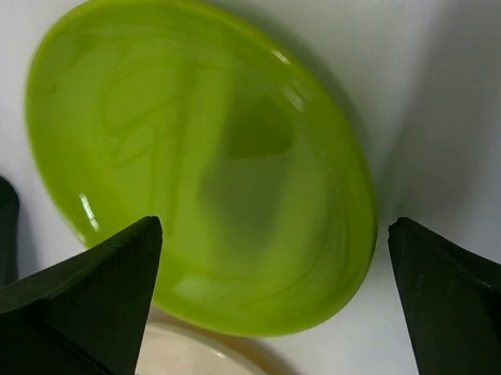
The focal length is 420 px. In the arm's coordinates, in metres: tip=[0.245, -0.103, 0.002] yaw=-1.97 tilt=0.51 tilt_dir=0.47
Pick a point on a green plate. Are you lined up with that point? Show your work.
Green plate: at (199, 158)
Going straight down, the gripper lands at: (290, 201)
Gap right in the image ≈ -0.038 m
Gap up in the image ≈ 0.011 m
Image right, in the arm's axes = (cos(yaw), sin(yaw)) = (cos(-1.97), sin(-1.97)) = (-0.389, -0.921)
Image up, in the arm's axes = (-sin(yaw), cos(yaw)) = (0.921, -0.389)
Move = gap right × image right + gap up × image up = -0.038 × (-0.389, -0.921) + 0.011 × (0.921, -0.389) = (0.025, 0.031) m
Target = tip + move = (0.245, -0.103) + (0.025, 0.031) = (0.270, -0.072) m
Distance to move = √(0.025² + 0.031²) = 0.040 m
Lined up (within 0.02 m)? 0.040 ≥ 0.02, so no
